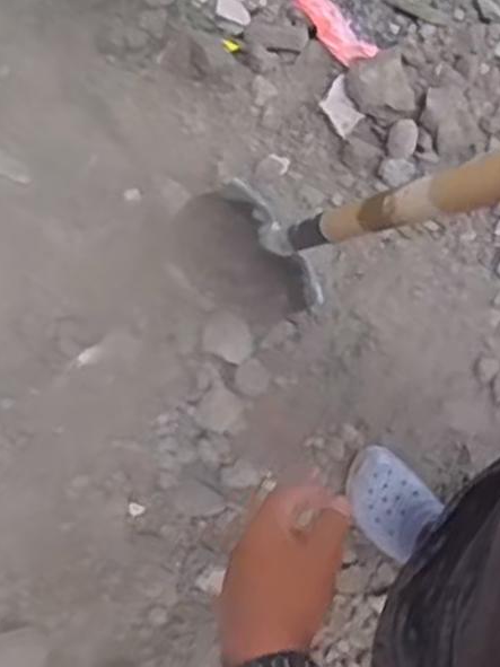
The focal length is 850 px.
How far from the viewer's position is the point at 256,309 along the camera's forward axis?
1.34 m

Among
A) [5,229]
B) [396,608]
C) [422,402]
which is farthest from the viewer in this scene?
[422,402]

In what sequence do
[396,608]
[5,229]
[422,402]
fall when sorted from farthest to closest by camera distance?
[422,402]
[5,229]
[396,608]

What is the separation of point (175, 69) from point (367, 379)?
596 millimetres

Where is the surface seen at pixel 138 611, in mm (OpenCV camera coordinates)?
(-148, 371, 1202)

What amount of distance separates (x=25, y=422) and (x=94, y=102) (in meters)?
0.50

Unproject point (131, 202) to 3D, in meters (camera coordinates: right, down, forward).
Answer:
(-0.179, -0.201, 1.296)

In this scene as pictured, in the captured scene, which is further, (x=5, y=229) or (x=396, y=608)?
(x=5, y=229)

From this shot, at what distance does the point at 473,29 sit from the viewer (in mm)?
1449

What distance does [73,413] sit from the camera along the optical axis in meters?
1.26

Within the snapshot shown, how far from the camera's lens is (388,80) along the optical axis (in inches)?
55.10

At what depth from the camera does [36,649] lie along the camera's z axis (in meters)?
1.16

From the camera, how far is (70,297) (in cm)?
126.7

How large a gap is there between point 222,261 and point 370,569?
532mm

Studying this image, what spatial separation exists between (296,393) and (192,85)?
53.0 centimetres

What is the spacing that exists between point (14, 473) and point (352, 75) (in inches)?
32.20

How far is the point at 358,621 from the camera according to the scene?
4.351 ft

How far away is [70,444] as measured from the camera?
4.099 feet

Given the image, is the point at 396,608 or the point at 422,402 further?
the point at 422,402

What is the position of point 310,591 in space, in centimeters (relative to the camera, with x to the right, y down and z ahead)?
(3.8, 15.5, 52.9)

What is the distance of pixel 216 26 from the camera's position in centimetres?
135.4

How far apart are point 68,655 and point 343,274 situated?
2.230 feet
